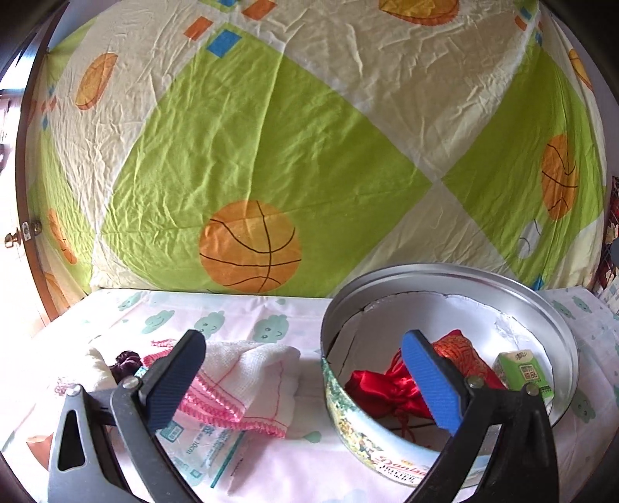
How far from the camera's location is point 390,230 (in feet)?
0.969

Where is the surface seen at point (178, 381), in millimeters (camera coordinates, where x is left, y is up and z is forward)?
(50, -47, 77)

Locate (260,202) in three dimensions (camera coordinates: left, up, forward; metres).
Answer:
(0.050, 0.075, 0.276)

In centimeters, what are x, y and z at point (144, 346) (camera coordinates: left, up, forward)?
(21.4, -11.2, 25.5)

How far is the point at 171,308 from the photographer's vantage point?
35.0cm

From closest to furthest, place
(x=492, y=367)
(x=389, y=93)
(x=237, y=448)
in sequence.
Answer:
(x=237, y=448) → (x=492, y=367) → (x=389, y=93)

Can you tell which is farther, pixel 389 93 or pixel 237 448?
pixel 389 93

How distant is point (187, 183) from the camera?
0.272 m

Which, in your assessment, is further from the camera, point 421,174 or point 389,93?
point 421,174

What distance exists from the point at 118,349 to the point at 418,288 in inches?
17.00

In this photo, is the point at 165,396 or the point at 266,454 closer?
the point at 165,396

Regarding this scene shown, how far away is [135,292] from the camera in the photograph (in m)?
0.395

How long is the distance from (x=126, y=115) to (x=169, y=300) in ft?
1.072

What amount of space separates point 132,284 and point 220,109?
0.374 m

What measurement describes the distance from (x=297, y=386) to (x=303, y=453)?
0.231 ft

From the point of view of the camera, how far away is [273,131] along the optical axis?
0.780 feet

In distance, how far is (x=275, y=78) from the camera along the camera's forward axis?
210 mm

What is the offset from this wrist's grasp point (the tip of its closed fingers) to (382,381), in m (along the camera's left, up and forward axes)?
(-0.052, -0.041, 0.003)

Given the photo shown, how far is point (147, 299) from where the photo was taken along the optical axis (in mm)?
376

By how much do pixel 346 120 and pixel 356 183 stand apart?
7.6 centimetres

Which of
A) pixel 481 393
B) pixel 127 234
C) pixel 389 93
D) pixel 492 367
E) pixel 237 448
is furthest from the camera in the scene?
pixel 127 234

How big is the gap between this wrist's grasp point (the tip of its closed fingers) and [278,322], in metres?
0.184

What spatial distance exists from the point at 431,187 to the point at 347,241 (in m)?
0.133

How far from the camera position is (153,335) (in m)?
0.280

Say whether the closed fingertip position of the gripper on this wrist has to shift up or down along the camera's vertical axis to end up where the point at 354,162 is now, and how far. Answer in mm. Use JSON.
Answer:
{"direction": "up", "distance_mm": 150}

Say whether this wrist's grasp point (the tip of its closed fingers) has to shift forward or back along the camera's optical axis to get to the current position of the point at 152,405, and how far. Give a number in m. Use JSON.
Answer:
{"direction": "back", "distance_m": 0.074}

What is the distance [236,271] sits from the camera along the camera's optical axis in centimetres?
33.6
